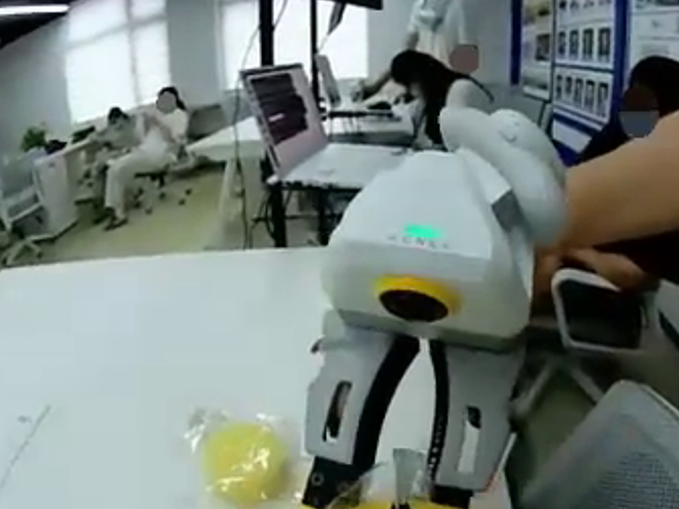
(1) Tell me: the tabletop located at (88, 424) or the spot at (333, 288), which is nearer the camera?
Solution: The spot at (333, 288)
(2) I want to know how far the spot at (515, 278) is from the camera. I need it in millimetres.
Solution: 126 millimeters
(3) Depth check: which is nearer the camera, the spot at (643, 485) or the spot at (151, 134)?
Solution: The spot at (643, 485)
(4) nearer the camera? the spot at (280, 430) or the spot at (305, 116)
Solution: The spot at (280, 430)
(5) Need depth of the spot at (588, 136) from the camera. I need it in millimetres.
Solution: 2390 millimeters
(6) What's the spatial distance between the spot at (588, 136) and the tabletop located at (88, 424) (millimetres)?
Solution: 2910 millimeters
